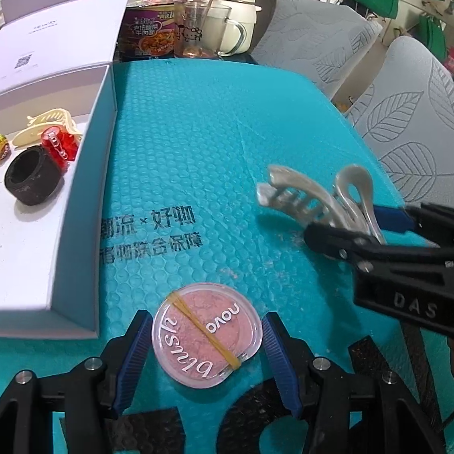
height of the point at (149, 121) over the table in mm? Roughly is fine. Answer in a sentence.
Its height is 0 mm.
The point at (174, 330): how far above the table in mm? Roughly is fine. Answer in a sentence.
It's 22 mm up.
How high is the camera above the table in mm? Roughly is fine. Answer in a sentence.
The camera is at 138 mm.
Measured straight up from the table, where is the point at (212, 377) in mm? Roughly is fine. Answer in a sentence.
Its height is 21 mm.
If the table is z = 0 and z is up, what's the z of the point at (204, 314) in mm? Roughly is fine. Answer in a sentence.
It's 20 mm up.
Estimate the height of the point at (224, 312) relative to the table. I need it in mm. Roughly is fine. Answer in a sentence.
It's 20 mm up.
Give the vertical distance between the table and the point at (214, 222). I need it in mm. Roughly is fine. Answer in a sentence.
Its height is 0 mm.
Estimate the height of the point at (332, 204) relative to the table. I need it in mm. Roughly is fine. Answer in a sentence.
Its height is 38 mm.
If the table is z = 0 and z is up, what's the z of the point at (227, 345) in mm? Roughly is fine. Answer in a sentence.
Its height is 20 mm.
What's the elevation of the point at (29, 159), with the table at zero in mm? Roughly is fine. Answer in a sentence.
It's 26 mm up.
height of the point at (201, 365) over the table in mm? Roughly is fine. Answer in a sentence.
It's 21 mm up.
